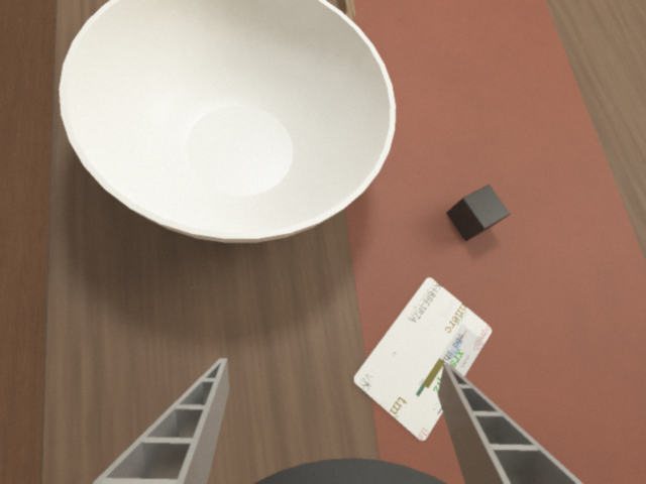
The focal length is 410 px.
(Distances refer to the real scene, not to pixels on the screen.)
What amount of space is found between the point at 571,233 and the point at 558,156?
6.7 cm

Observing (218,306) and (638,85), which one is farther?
(638,85)

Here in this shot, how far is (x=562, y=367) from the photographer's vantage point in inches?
10.61

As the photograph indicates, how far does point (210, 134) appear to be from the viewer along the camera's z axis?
0.910 ft

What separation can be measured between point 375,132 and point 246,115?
0.320 feet

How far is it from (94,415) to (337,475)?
19.2 cm

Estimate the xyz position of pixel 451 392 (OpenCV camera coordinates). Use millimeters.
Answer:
(41, 48, 130)

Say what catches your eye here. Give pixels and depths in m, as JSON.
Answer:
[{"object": "card", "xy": [422, 356], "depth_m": 0.254}, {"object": "cube", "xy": [477, 212], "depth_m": 0.270}, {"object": "bowl", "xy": [228, 112], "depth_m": 0.286}]

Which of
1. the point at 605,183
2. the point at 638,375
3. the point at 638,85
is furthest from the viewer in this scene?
the point at 638,85

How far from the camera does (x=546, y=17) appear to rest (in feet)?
1.279

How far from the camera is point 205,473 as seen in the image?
0.112 meters

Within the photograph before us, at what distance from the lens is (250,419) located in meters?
0.226

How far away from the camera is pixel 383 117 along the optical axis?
0.796ft

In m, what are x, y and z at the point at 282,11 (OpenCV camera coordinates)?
(-0.027, -0.151, 0.267)

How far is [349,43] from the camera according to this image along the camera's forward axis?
0.260 m

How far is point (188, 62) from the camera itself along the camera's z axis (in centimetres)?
27.4

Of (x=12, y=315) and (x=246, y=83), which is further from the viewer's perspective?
(x=12, y=315)

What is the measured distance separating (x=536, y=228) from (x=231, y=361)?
236mm
